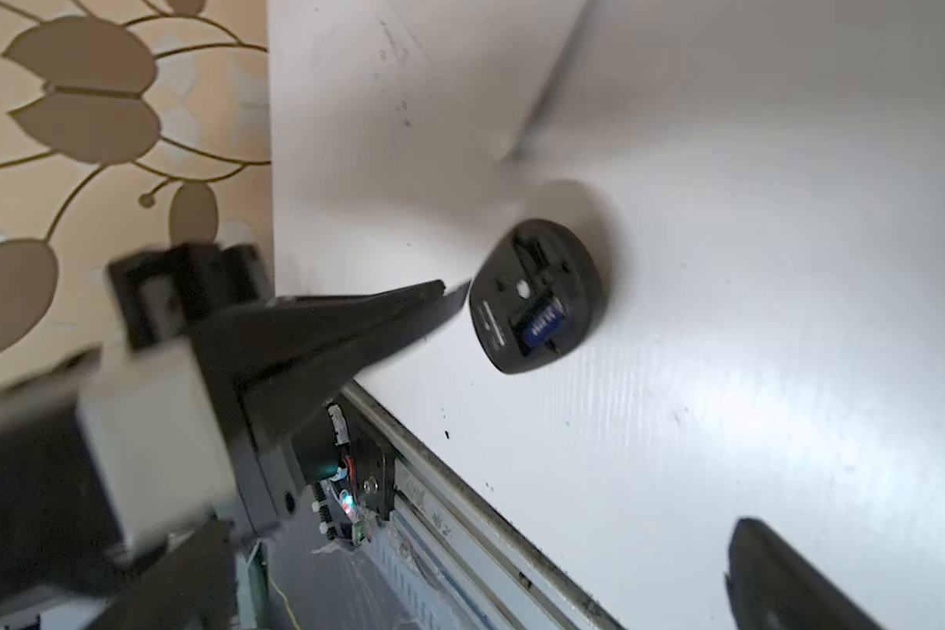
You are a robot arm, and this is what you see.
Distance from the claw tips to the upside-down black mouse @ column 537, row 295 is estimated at 136 millimeters.
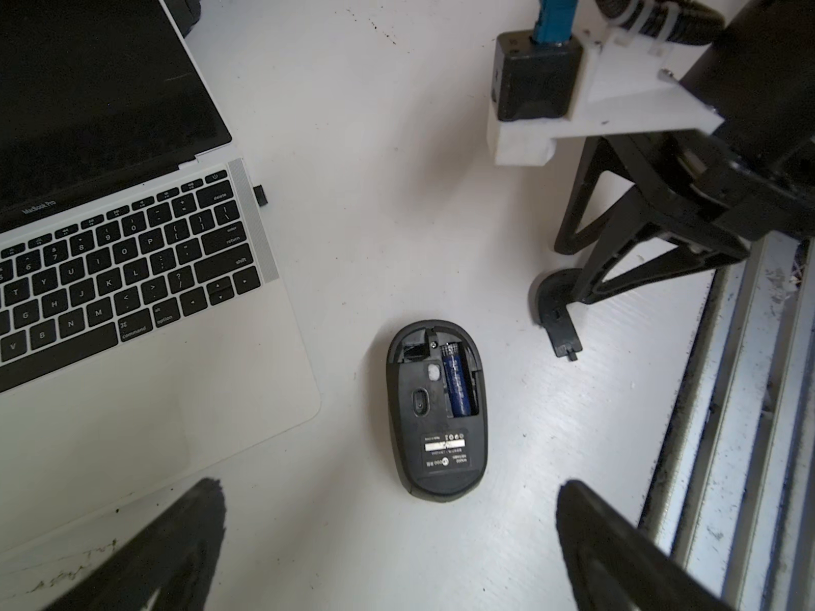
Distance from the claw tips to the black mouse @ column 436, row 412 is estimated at 101 millimeters.
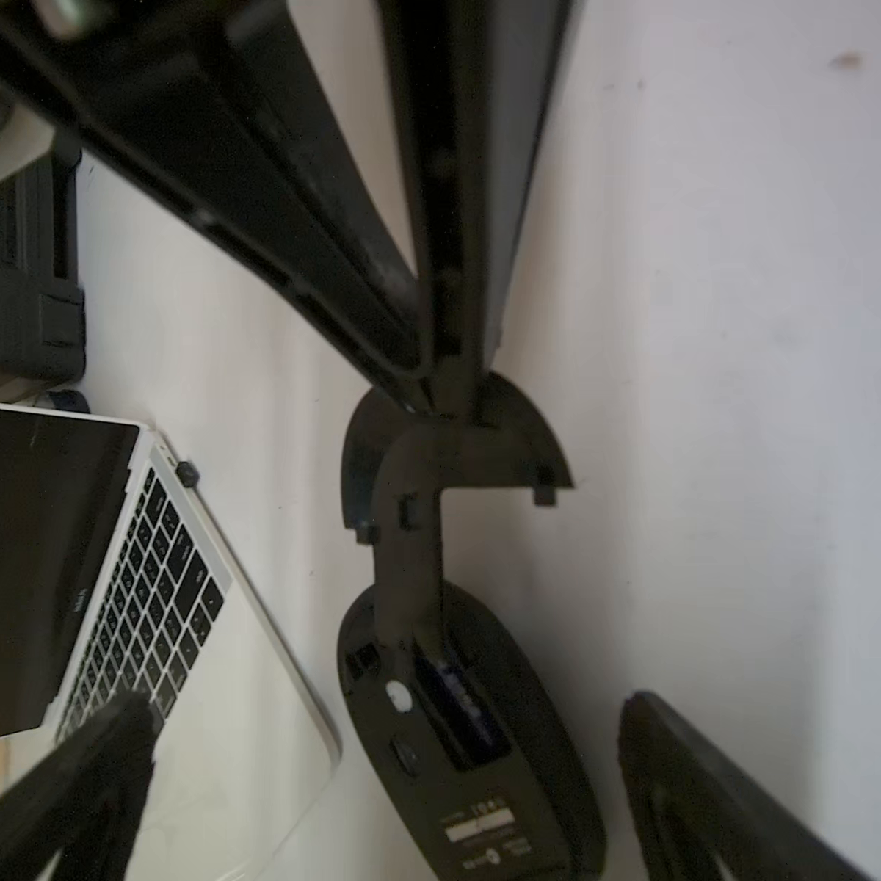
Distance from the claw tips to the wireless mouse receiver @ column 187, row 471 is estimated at 207 millimeters.
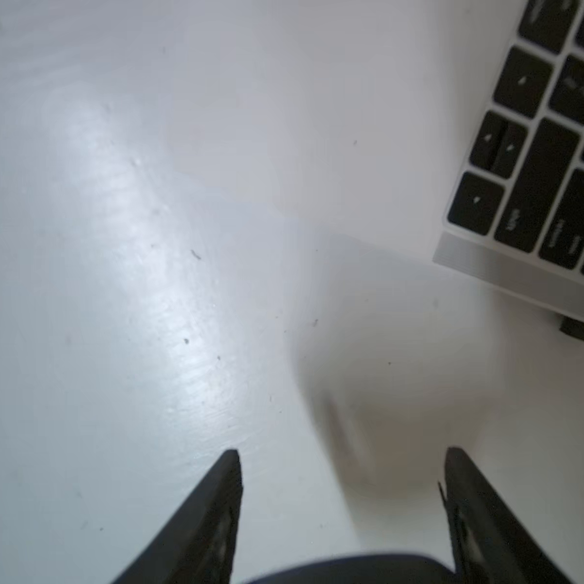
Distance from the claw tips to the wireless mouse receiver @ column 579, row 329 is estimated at 117 millimeters.
